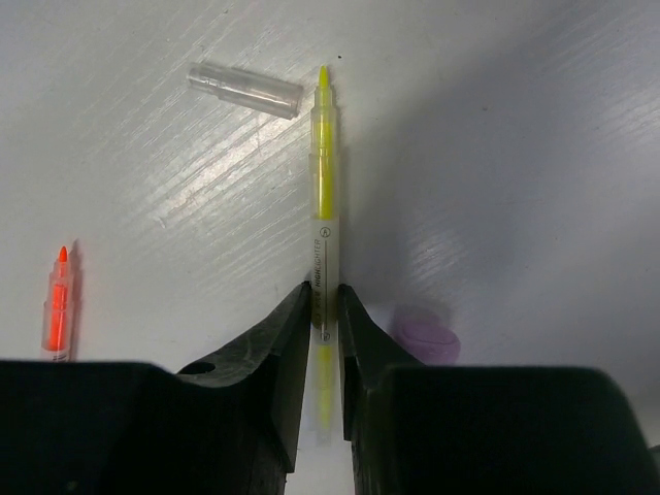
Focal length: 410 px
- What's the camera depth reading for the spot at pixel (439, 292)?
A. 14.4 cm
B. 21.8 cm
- A
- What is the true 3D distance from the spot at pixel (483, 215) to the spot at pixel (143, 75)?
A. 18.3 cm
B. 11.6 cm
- B
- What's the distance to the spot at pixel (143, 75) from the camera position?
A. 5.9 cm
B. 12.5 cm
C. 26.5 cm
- B
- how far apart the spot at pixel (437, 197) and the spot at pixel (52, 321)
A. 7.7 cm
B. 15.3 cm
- B
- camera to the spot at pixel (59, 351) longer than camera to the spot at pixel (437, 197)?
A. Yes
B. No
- A
